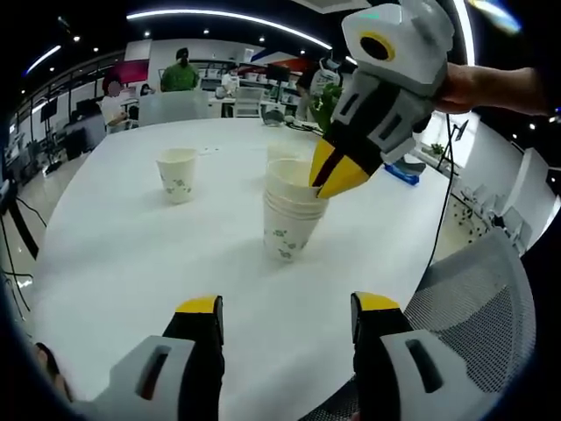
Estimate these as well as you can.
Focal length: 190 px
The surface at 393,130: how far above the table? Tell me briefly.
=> It's 192 mm up.
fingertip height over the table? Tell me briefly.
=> I'd estimate 82 mm.
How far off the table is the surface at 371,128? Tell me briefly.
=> It's 186 mm up.
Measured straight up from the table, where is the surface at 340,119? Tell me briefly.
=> Its height is 183 mm.
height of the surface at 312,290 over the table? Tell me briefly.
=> Its height is 0 mm.
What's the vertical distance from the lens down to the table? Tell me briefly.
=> It's 194 mm up.
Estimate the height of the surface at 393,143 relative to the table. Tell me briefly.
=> It's 182 mm up.
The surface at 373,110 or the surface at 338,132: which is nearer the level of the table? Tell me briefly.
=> The surface at 338,132 is lower.
